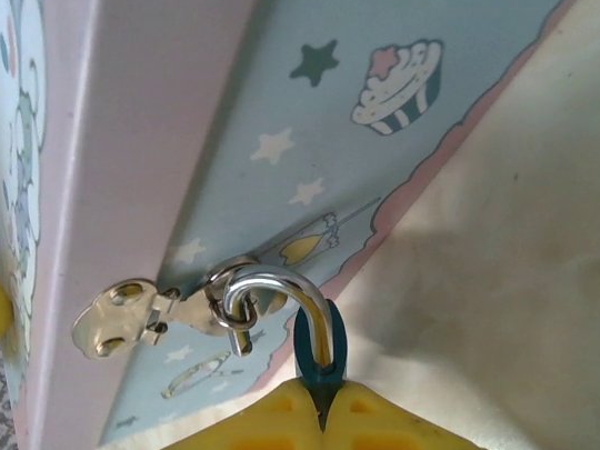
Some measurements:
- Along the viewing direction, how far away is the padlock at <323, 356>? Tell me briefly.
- Its depth is about 89 mm.
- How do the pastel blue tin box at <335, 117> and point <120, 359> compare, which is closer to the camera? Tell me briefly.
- Going with the pastel blue tin box at <335, 117>.
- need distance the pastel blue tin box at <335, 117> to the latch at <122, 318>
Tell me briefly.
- I get 50 mm.
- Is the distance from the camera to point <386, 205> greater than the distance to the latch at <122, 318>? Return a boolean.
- true
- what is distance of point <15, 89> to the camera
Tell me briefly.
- 75 mm.
